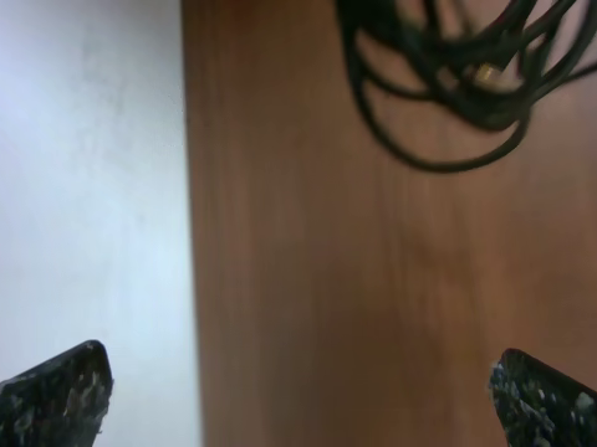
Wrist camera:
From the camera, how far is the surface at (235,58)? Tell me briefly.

The depth of the surface at (235,58) is 28.5 in.

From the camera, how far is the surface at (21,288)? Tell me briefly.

The depth of the surface at (21,288) is 20.3 in.

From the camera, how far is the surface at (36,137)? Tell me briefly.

The depth of the surface at (36,137) is 22.5 in.

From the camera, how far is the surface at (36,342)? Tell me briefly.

The depth of the surface at (36,342) is 20.4 in.

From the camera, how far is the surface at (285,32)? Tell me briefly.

The depth of the surface at (285,32) is 25.9 in.

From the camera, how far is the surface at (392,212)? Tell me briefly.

The depth of the surface at (392,212) is 20.0 in.

